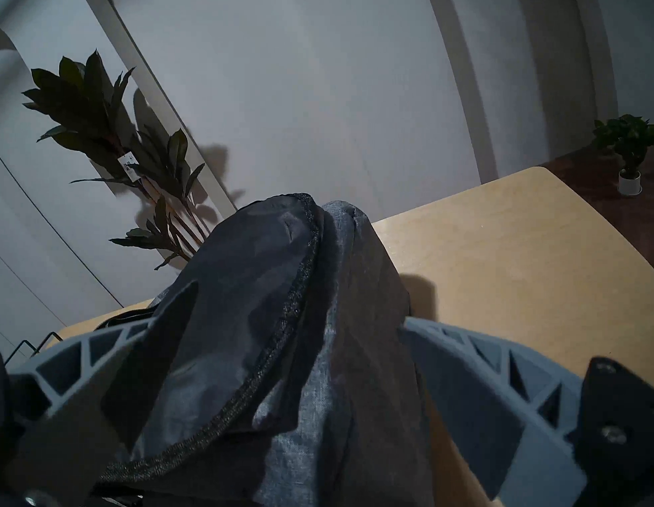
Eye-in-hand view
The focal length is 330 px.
### I need the actual distance from the bag at pixel (355, 359) to the point at (420, 152), not the on-screen one. (Unit: meters) Roughly is fine.
About 1.50 meters, straight-line.

### Which is nearer to the camera, would you say: the point at (420, 152) or the bag at pixel (355, 359)?
It looks like the bag at pixel (355, 359) is nearer.

### How far is the point at (131, 402) away from the point at (70, 70) in meters? Roughly is fine.
About 1.49 meters apart.

### Find the depth of the point at (127, 272). (Unit: meters) Roughly is fine.
Depth: 2.14 meters.

